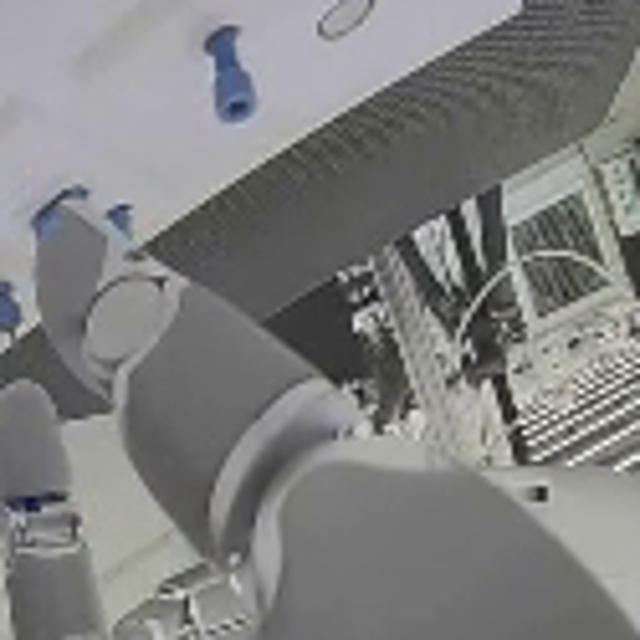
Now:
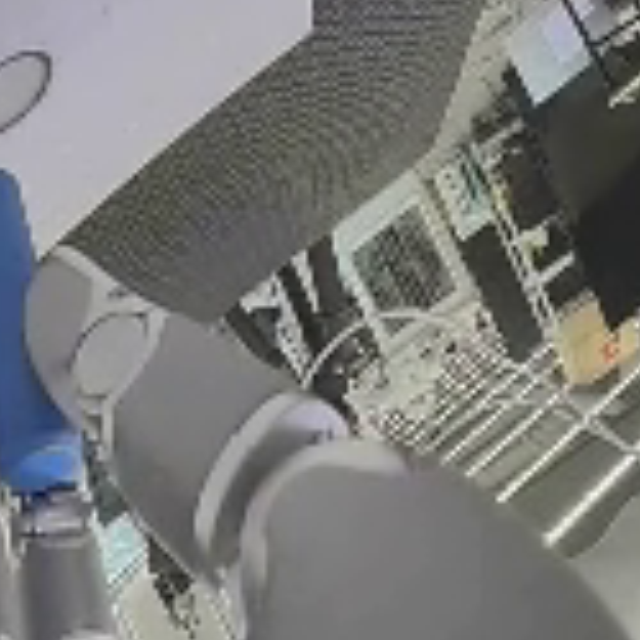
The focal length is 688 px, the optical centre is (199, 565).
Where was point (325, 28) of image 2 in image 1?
[534, 0]
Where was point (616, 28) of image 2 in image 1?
out of view
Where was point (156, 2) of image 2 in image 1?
out of view
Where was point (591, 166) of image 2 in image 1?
out of view
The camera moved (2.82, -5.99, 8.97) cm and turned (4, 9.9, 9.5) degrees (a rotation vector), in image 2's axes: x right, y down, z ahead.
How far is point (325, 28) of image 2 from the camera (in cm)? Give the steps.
Match in image 1: (534, 0)
Lens distortion: too large to triangulate
Depth by eye ≈ 22.1 cm
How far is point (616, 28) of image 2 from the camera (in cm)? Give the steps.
Match in image 1: out of view, so can't triangulate
Depth by eye ≈ 206.0 cm
